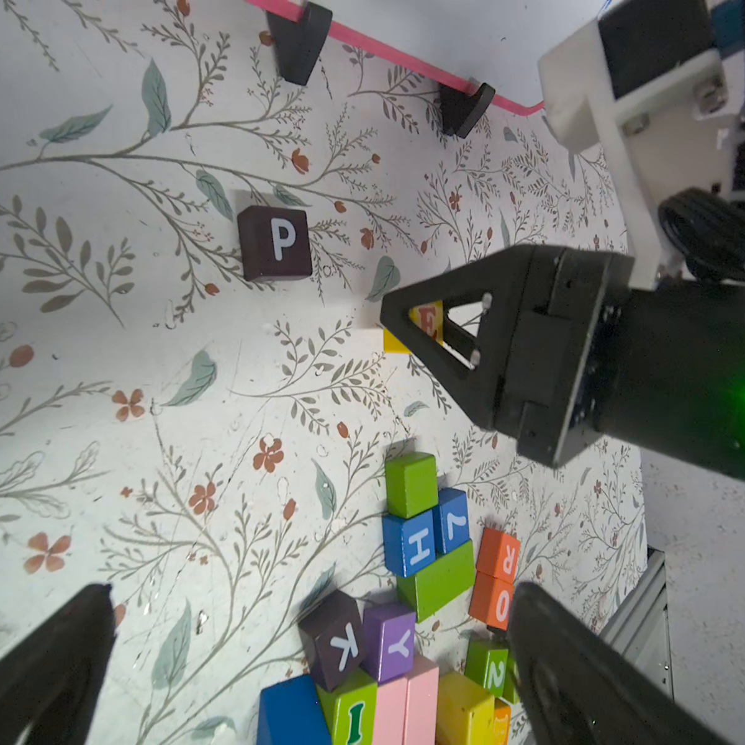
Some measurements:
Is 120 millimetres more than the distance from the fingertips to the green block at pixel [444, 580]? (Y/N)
N.
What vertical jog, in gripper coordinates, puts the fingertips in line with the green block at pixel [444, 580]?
142 millimetres down.
